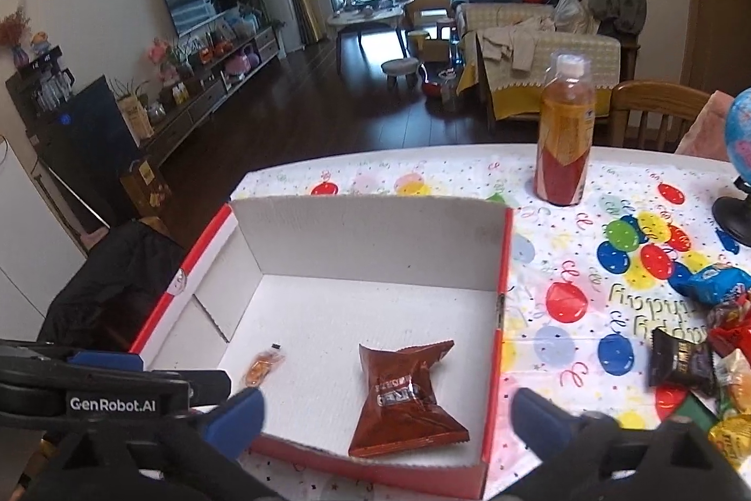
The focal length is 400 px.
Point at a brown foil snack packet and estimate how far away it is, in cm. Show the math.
Pixel: (402, 416)
Endpoints: (403, 349), (408, 449)
Apparent size = sqrt((408 - 403)^2 + (449 - 349)^2) = 100 px
Real size ≈ 7.6 cm
Depth = focal length * real size / apparent size = 400 * 7.6 / 100 = 30.4 cm
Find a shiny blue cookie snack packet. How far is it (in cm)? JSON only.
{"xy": [719, 283], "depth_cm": 29.7}
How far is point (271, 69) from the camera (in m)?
3.549
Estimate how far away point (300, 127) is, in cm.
241.5
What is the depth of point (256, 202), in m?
0.377
